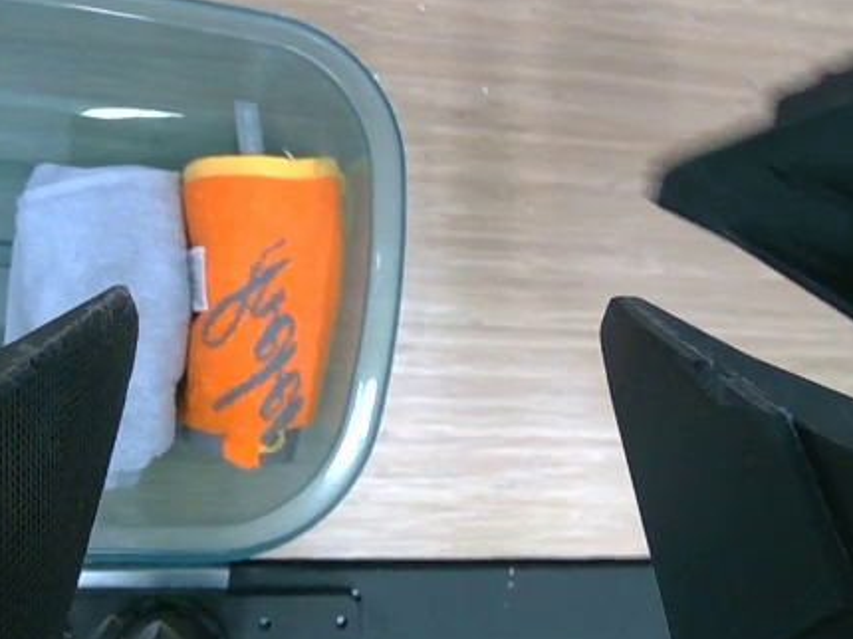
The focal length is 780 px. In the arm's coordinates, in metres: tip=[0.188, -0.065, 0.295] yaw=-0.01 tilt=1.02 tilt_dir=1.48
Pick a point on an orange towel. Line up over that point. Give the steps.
Orange towel: at (262, 304)
Where the gripper would land: (314, 323)
Offset right in the picture ≈ -0.025 m
Offset up in the picture ≈ 0.009 m
Picture right, in the arm's axes = (cos(yaw), sin(yaw)) = (cos(-0.01), sin(-0.01)) = (1.000, -0.010)
Picture up, in the arm's axes = (-sin(yaw), cos(yaw)) = (0.010, 1.000)
Move = offset right · picture right + offset up · picture up = -0.025 · (1.000, -0.010) + 0.009 · (0.010, 1.000) = (-0.025, 0.009) m
Target = tip + move = (0.188, -0.065) + (-0.025, 0.009) = (0.163, -0.056) m
Distance to move = √((-0.025)² + 0.009²) = 0.027 m
Lined up before moving (within 0.02 m)? 0.027 ≥ 0.02, so no
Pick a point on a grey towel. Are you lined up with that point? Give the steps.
Grey towel: at (86, 274)
Where the gripper would land: (314, 323)
Offset right in the picture ≈ -0.103 m
Offset up in the picture ≈ 0.021 m
Picture right, in the arm's axes = (cos(yaw), sin(yaw)) = (cos(-0.01), sin(-0.01)) = (1.000, -0.010)
Picture up, in the arm's axes = (-sin(yaw), cos(yaw)) = (0.010, 1.000)
Move = offset right · picture right + offset up · picture up = -0.103 · (1.000, -0.010) + 0.021 · (0.010, 1.000) = (-0.103, 0.022) m
Target = tip + move = (0.188, -0.065) + (-0.103, 0.022) = (0.085, -0.043) m
Distance to move = √((-0.103)² + 0.022²) = 0.105 m
Lined up (within 0.02 m)? 0.105 ≥ 0.02, so no
